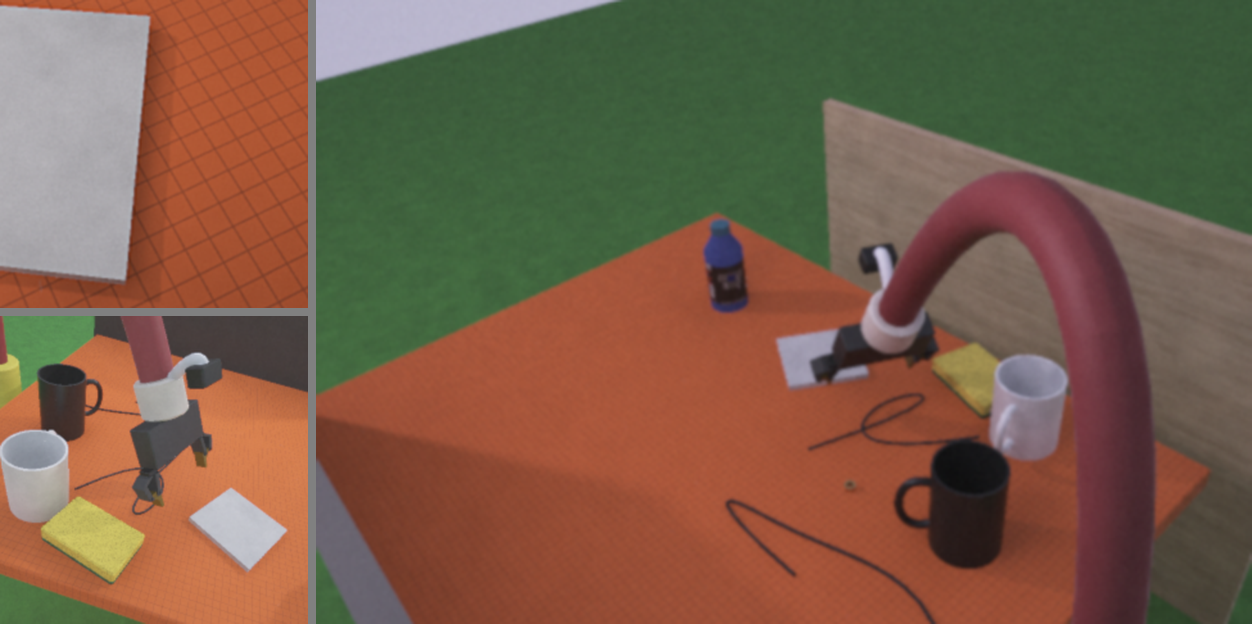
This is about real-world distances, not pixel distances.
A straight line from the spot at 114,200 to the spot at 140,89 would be 4.7 centimetres long.
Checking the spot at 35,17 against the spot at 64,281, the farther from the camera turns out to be the spot at 35,17.
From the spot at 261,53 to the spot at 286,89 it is 1.9 centimetres.
